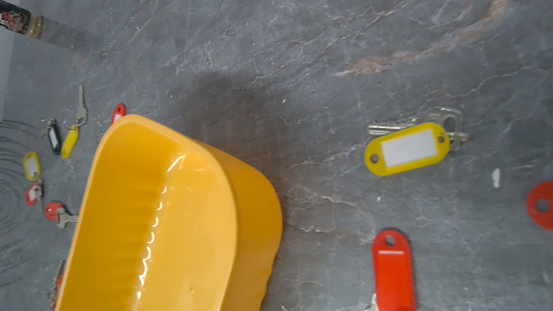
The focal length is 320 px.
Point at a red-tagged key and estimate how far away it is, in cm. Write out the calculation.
Location: (392, 261)
Opposite edges: (375, 280), (412, 277)
Span in the image = √((412 - 375)² + (280 - 277)²) = 37 px
True span ≈ 2.1 cm
Distance from the camera = focal length × true span / span in the image = 320 × 2.1 / 37 = 18.2 cm
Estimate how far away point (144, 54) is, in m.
0.35
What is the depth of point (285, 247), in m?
0.23
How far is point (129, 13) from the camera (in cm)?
37.6
